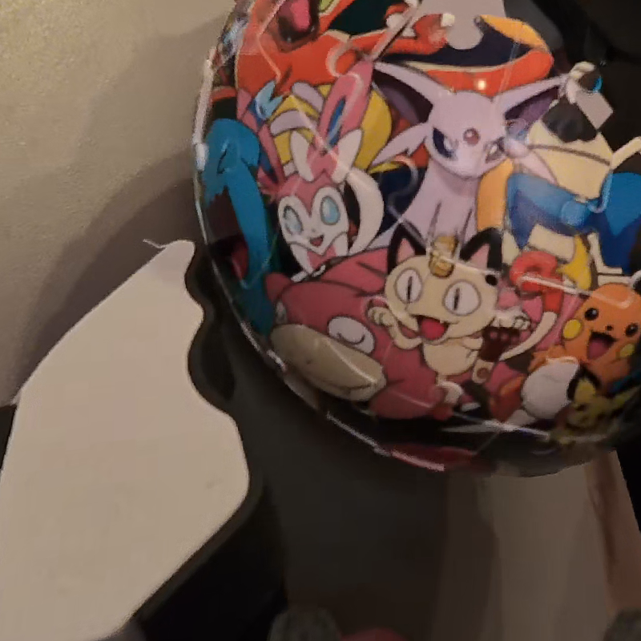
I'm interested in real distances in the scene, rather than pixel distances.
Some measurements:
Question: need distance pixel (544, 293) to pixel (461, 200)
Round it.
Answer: roughly 2 centimetres

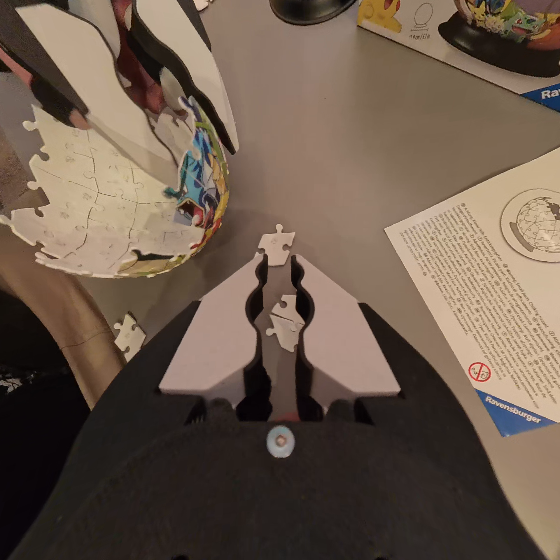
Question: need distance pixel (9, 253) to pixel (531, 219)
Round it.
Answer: roughly 47 centimetres

